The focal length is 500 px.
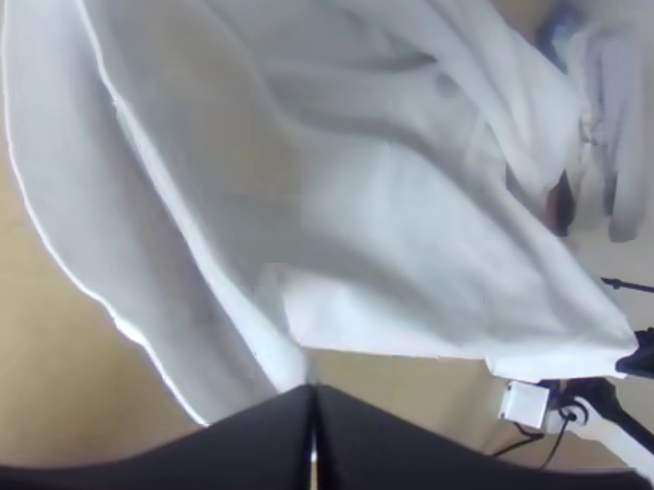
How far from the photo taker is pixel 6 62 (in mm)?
150

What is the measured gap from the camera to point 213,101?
0.23 m

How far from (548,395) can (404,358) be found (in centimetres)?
32.1

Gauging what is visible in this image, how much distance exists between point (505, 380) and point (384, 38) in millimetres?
480

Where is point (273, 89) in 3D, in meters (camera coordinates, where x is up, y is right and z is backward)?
(0.083, -0.028, -0.256)

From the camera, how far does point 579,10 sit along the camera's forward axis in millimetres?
619

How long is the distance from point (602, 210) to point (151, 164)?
664mm

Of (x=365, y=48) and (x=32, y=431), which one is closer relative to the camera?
(x=32, y=431)

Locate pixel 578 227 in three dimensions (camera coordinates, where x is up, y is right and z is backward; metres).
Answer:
(0.030, 0.381, -0.685)

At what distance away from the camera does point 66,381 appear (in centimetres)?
18.5

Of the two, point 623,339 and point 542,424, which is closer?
point 623,339

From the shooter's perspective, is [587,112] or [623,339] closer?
[623,339]

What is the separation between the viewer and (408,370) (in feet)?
1.32

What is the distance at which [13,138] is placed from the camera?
15.8 centimetres

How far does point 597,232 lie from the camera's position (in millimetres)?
675

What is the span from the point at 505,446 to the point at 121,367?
2.046 ft

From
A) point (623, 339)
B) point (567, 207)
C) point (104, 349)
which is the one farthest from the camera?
point (567, 207)

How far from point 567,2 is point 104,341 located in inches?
29.56

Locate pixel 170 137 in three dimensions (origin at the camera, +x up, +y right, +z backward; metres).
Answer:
(0.048, -0.068, -0.205)

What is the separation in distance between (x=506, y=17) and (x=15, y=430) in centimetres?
56.4

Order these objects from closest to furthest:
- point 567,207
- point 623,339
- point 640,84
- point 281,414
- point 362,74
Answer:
point 281,414 < point 362,74 < point 623,339 < point 640,84 < point 567,207

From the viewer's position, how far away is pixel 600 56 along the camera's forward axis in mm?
544

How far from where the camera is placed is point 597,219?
0.67 m
